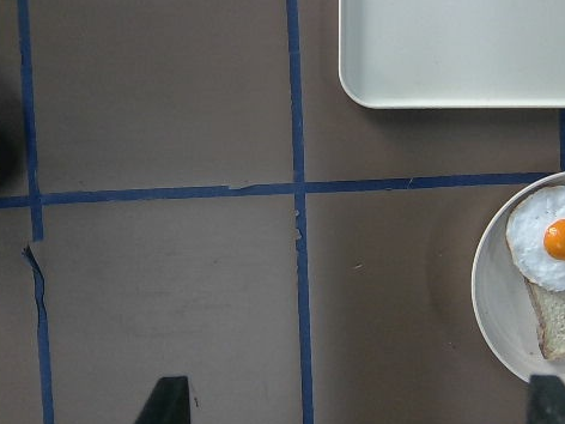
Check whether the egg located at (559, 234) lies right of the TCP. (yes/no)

yes

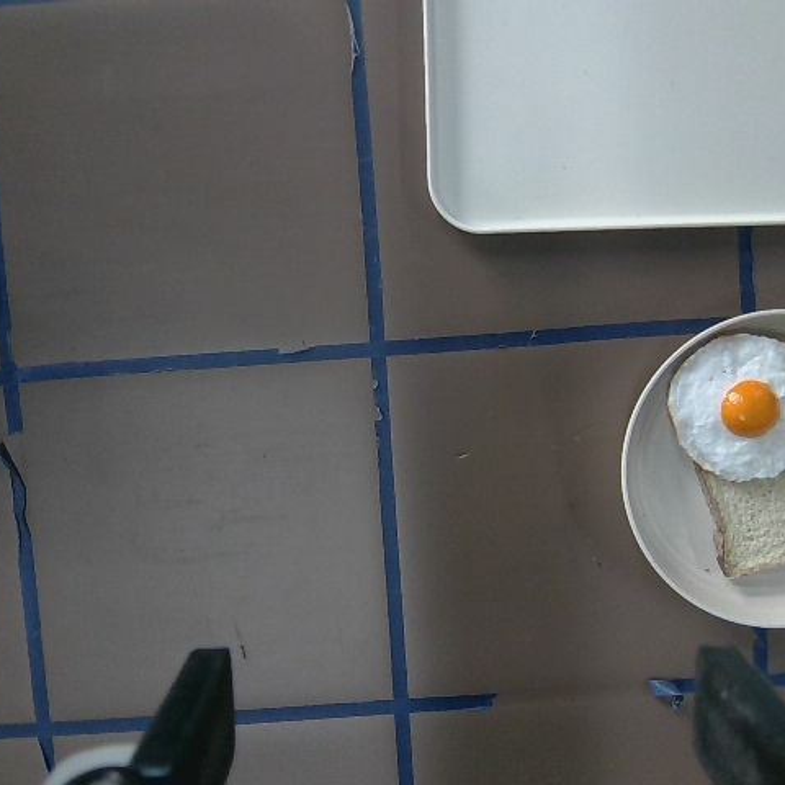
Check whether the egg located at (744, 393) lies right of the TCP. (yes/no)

yes

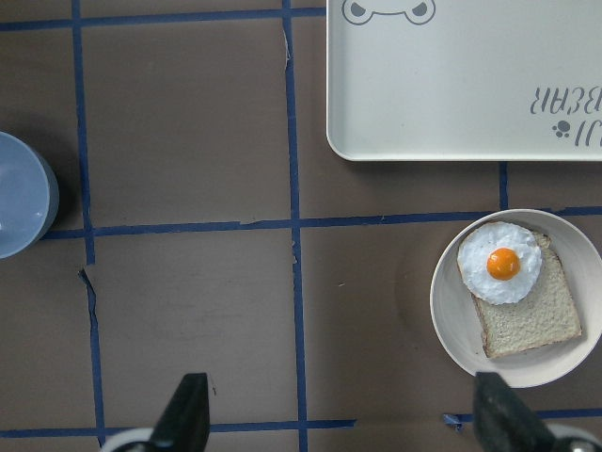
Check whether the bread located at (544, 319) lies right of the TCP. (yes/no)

yes

